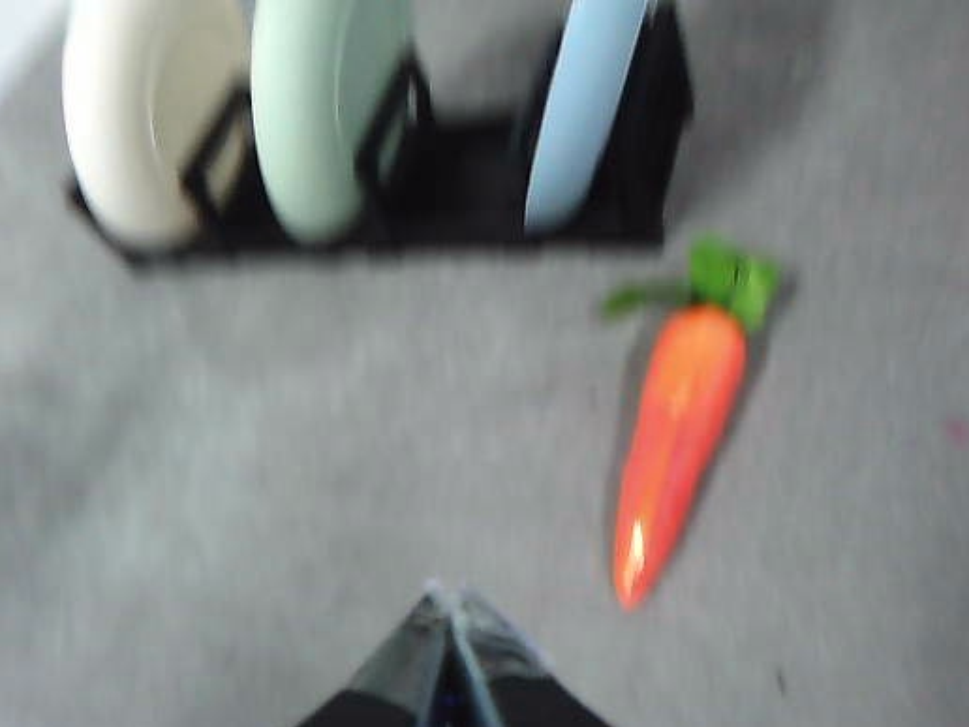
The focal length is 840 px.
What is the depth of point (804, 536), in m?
0.36
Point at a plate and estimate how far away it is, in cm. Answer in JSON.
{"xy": [599, 36], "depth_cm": 34.9}
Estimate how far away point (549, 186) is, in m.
0.41
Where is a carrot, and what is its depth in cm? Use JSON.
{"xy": [695, 365], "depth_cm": 37.5}
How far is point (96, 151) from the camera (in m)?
0.47
